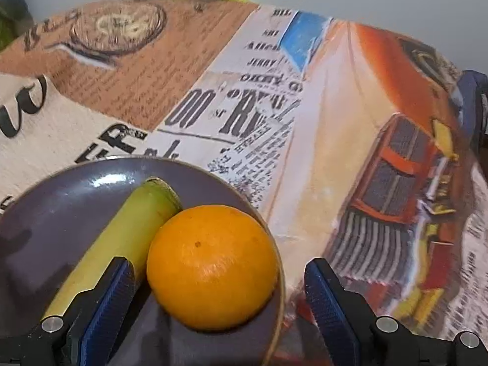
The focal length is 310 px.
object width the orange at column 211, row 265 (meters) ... 0.064
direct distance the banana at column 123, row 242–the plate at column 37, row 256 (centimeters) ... 7.6
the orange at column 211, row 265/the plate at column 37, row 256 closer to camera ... orange
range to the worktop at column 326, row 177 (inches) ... 8.3
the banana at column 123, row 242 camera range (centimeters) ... 15.2
